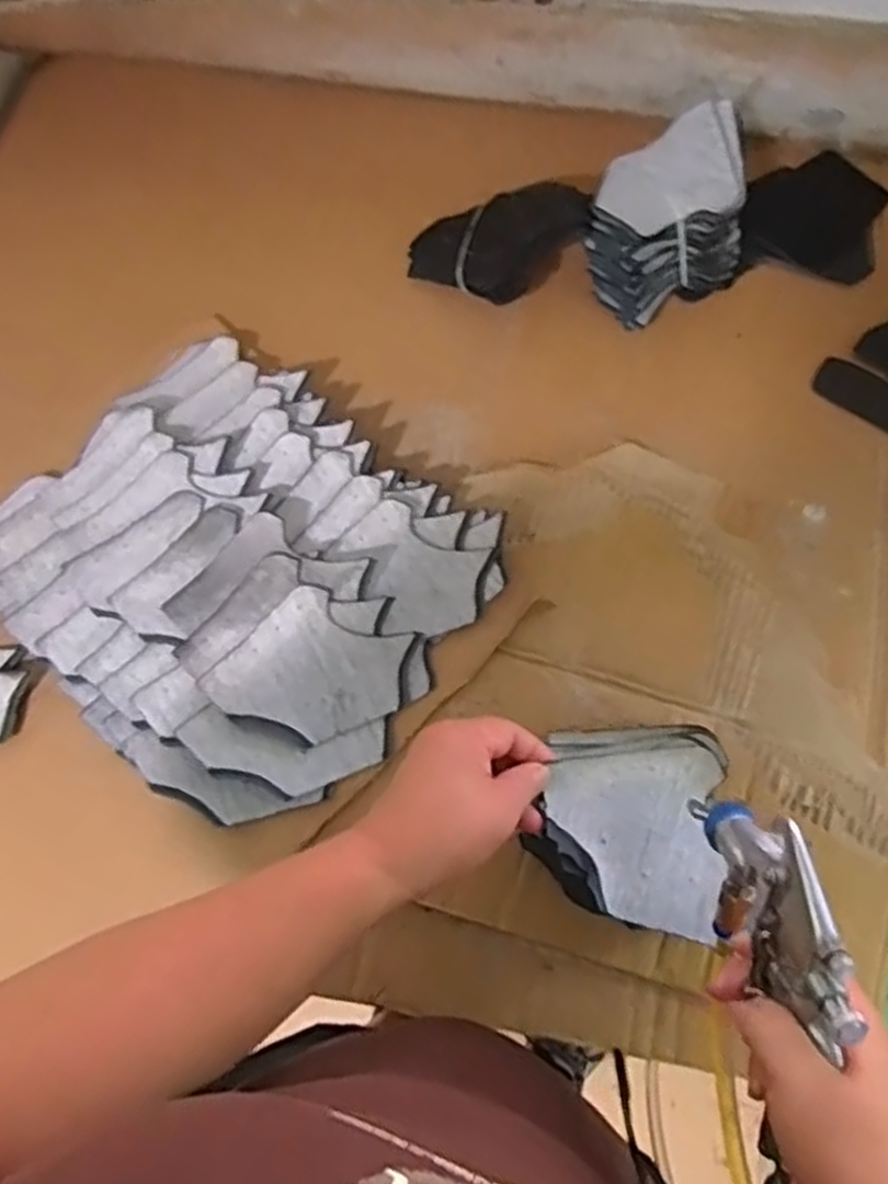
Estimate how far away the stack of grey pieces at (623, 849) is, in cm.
48.8
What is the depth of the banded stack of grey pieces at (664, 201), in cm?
68.1
